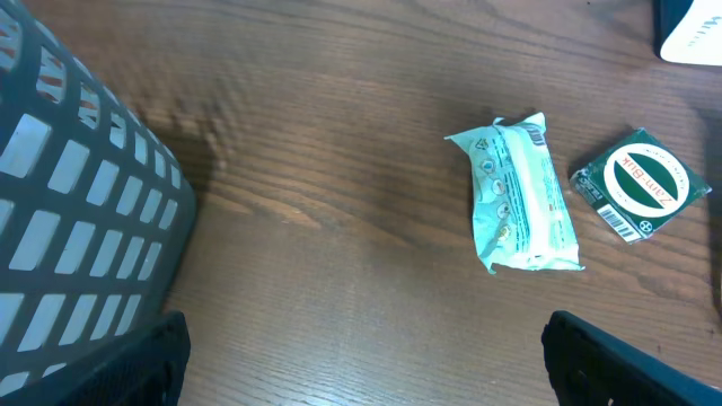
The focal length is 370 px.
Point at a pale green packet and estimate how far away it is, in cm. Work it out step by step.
Position in the image: (525, 238)
Opposite edges: (494, 123), (532, 270)
Apparent span = sqrt((532 - 494)^2 + (270 - 123)^2) = 152 px
Real span: about 11.0 cm
Depth = focal length * real span / apparent span = 370 * 11.0 / 152 = 26.8 cm
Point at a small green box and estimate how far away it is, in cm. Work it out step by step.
Position in the image: (637, 185)
Opposite edges: (612, 147), (667, 221)
Apparent span = sqrt((667 - 612)^2 + (221 - 147)^2) = 92 px
Real span: about 6.2 cm
Depth = focal length * real span / apparent span = 370 * 6.2 / 92 = 24.9 cm
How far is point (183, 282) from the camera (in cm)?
29.7
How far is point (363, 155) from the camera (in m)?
0.314
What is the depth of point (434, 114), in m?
0.319
